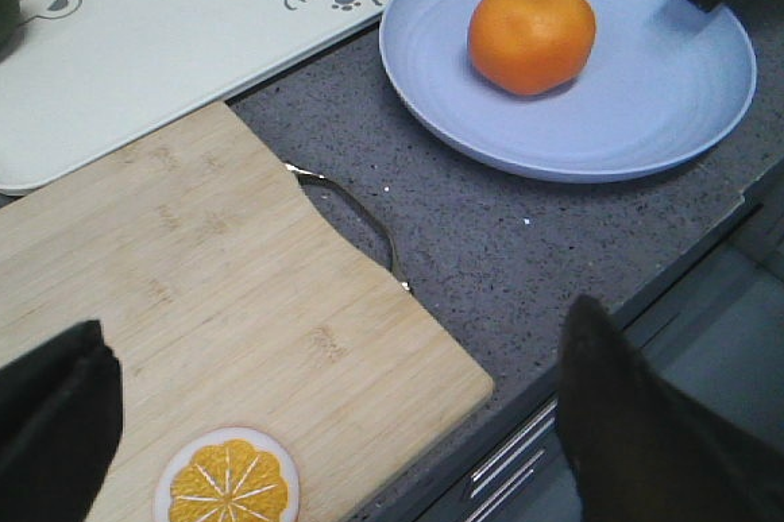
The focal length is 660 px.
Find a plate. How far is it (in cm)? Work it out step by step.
Location: (664, 88)
Opposite edges: (382, 59), (754, 59)
Span in pixels = 754 − 382 = 372 px
Actual span ≈ 22.0 cm
Depth = focal length × actual span / span in pixels = 660 × 22.0 / 372 = 39.0 cm
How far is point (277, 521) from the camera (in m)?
0.26
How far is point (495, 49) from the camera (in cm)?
39.0
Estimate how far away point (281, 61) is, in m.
0.43
